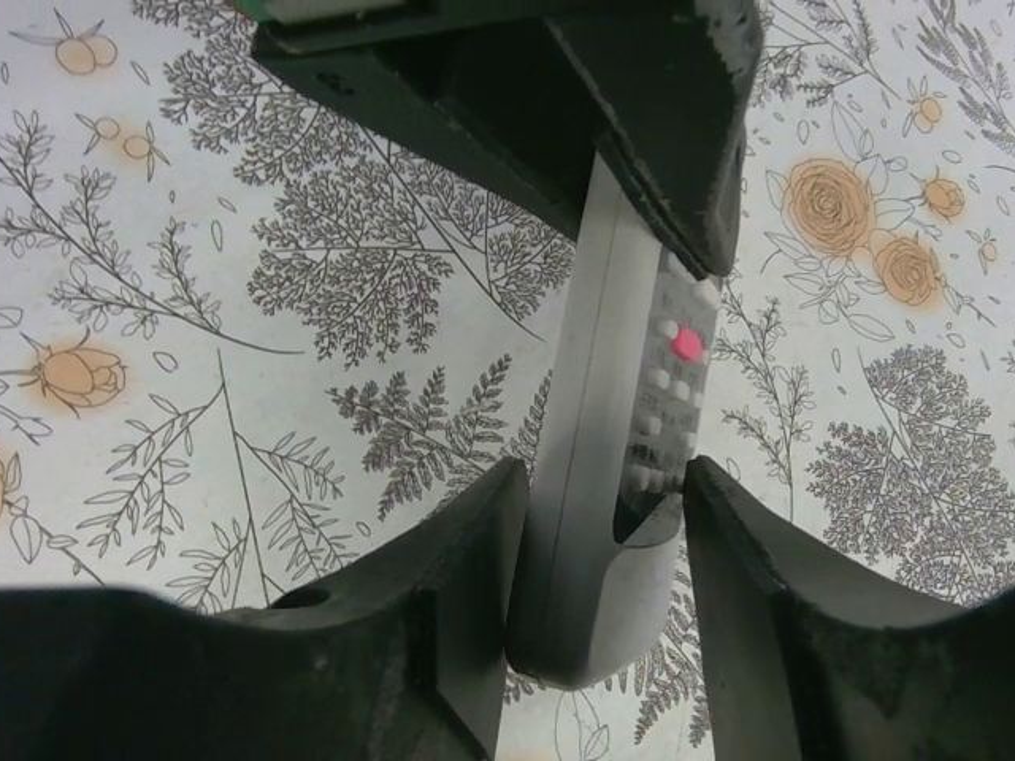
What is the longest measurement of the remote control? Around 7.9 cm, longest side.
How far would I have to move to get from the floral table cover at column 243, row 308 to the remote control at column 589, row 606 in a straight line? Roughly 14.3 cm in a straight line.
